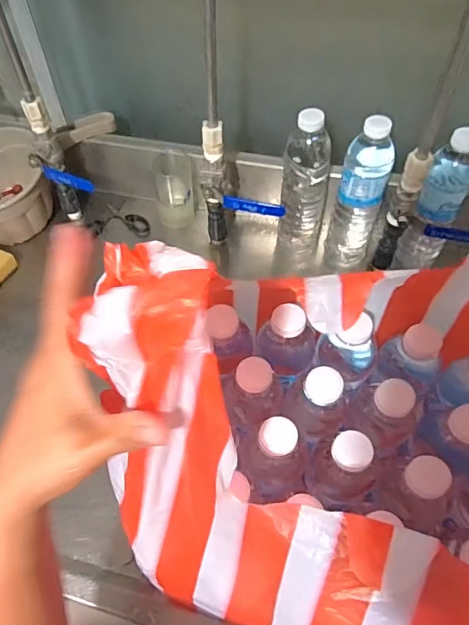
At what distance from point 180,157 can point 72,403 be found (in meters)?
0.558

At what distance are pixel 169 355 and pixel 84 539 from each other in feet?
1.375

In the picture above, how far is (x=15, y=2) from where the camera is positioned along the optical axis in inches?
28.66

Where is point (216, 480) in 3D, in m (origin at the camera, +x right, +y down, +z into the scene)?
(-0.011, 0.101, 0.283)

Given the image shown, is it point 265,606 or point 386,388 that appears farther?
point 386,388

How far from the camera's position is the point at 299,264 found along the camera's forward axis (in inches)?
31.07

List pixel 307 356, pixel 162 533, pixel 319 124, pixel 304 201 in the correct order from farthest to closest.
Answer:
pixel 304 201
pixel 319 124
pixel 307 356
pixel 162 533

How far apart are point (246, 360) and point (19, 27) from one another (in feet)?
2.197

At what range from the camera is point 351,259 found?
75.4 centimetres

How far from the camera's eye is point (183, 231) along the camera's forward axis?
0.803 meters

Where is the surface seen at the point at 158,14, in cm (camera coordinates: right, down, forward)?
(-13.2, -50.2, 86.3)

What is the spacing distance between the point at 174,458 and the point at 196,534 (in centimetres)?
5.6

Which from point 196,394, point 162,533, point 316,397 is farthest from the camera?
point 316,397

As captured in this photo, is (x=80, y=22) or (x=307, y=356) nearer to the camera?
(x=307, y=356)

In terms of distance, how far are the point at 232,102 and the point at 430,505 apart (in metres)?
0.619

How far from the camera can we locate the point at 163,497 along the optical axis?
0.288 m

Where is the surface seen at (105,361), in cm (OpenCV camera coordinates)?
(-6.5, 2.5, 23.8)

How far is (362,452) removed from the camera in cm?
38.2

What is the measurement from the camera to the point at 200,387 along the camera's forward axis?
0.252 metres

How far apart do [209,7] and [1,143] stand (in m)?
0.467

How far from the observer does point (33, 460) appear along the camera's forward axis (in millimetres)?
249

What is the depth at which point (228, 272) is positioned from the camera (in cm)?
83.0

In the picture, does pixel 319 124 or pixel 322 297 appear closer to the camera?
pixel 322 297
